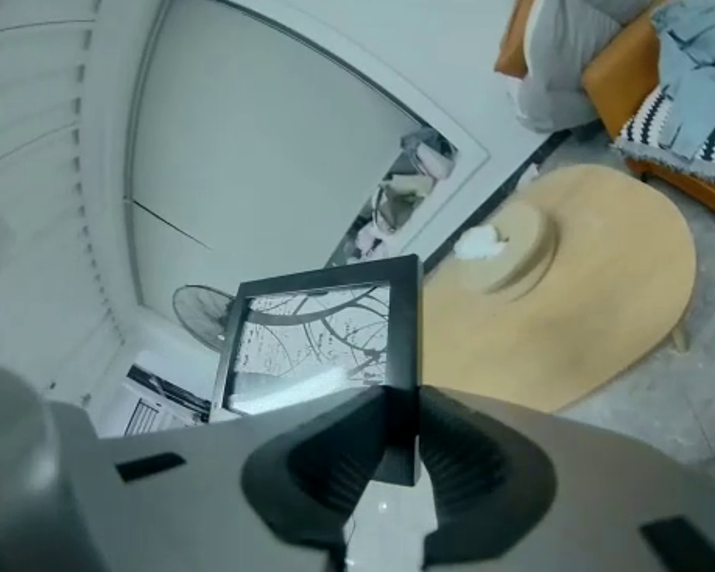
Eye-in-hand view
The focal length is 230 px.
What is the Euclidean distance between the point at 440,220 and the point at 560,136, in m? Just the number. 0.865
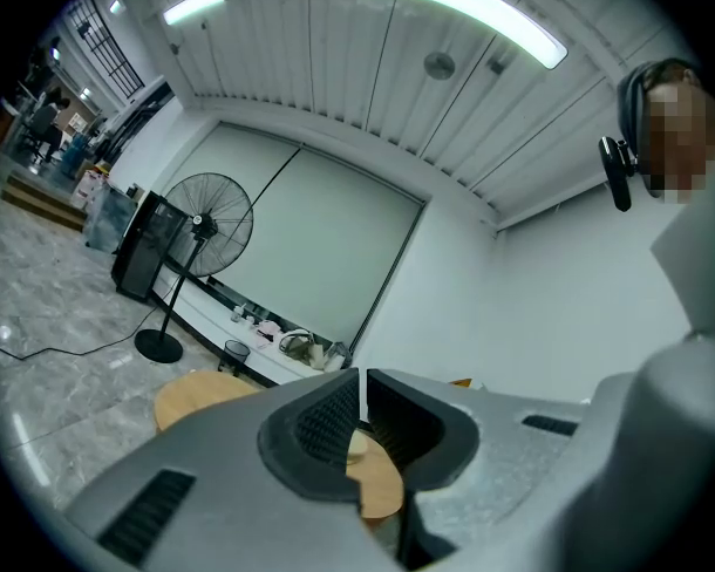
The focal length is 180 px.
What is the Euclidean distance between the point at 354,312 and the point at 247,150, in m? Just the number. 2.489
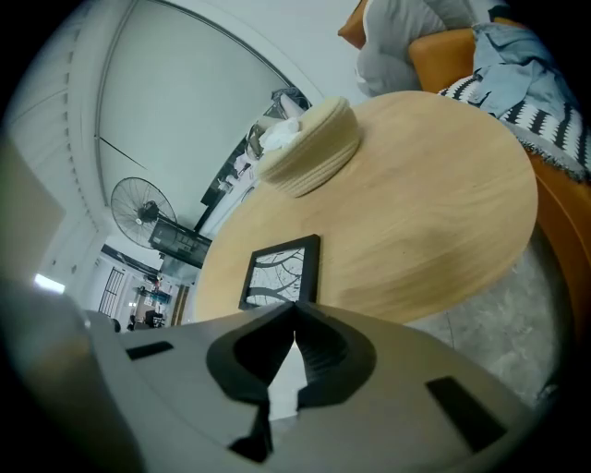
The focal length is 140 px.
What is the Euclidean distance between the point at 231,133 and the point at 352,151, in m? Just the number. 1.397
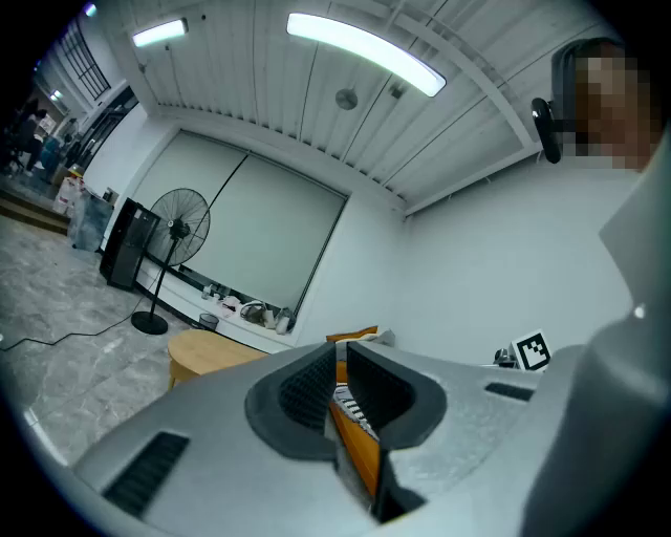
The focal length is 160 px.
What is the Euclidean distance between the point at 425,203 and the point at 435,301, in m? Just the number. 1.384
